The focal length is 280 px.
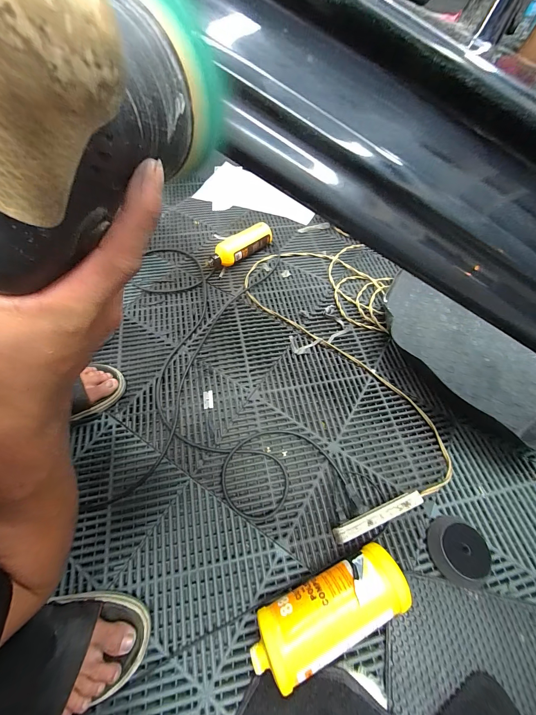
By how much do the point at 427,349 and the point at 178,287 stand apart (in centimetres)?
63.1

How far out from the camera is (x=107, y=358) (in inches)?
24.40

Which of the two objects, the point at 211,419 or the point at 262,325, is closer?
the point at 211,419

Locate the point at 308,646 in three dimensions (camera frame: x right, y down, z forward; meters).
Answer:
(0.050, 0.355, 0.343)

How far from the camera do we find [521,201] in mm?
181

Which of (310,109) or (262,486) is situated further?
(262,486)

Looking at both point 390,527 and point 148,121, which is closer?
point 148,121

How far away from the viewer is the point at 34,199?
0.097 metres

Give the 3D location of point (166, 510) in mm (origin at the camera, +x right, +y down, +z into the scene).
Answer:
(-175, 264, 482)

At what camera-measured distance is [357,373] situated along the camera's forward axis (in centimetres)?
62.9

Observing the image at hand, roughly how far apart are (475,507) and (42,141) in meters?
0.673

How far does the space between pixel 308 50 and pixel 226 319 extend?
0.546 metres

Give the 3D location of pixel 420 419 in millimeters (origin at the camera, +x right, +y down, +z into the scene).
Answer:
(313, 127, 575)

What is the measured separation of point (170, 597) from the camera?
42.5 cm

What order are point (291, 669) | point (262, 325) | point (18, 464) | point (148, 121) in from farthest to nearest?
point (262, 325) → point (291, 669) → point (18, 464) → point (148, 121)

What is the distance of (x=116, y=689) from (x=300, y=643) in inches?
9.37

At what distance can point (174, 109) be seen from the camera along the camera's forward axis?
0.131 m

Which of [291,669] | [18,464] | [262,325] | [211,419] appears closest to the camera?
[18,464]

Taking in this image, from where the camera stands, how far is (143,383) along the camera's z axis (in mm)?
600

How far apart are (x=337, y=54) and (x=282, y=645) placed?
56.5 cm

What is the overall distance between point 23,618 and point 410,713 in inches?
18.11

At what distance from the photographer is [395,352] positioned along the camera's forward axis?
2.161 ft

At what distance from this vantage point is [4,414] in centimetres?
16.1
